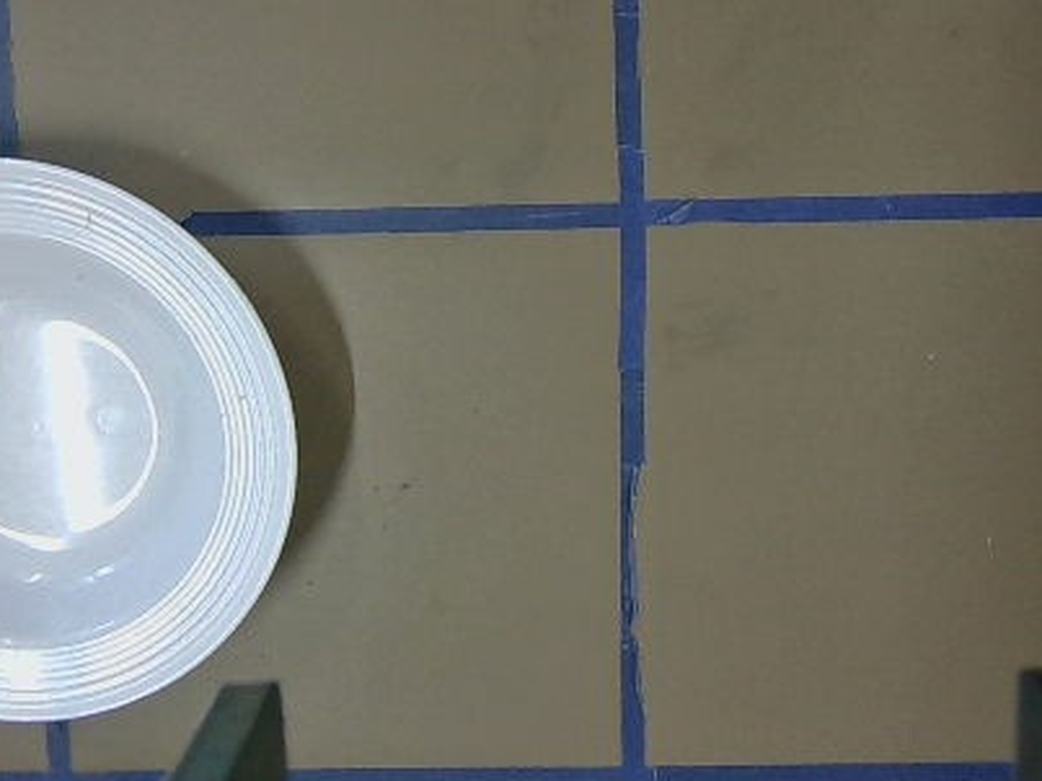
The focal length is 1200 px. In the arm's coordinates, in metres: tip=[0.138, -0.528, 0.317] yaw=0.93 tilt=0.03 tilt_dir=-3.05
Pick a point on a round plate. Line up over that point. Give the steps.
Round plate: at (11, 430)
Going straight down, the gripper lands at: (603, 342)
Gap right in the image ≈ -0.240 m
Gap up in the image ≈ -0.032 m
Image right, in the arm's axes = (cos(yaw), sin(yaw)) = (cos(0.93), sin(0.93)) = (0.598, 0.802)
Image up, in the arm's axes = (-sin(yaw), cos(yaw)) = (-0.802, 0.598)
Move = gap right × image right + gap up × image up = -0.240 × (0.598, 0.802) + (-0.032) × (-0.802, 0.598) = (-0.118, -0.212) m
New position = tip + move = (0.138, -0.528) + (-0.118, -0.212) = (0.020, -0.740) m
Distance to move = √((-0.118)² + (-0.212)²) = 0.243 m
Already lined up (within 0.02 m)? 0.243 ≥ 0.02, so no
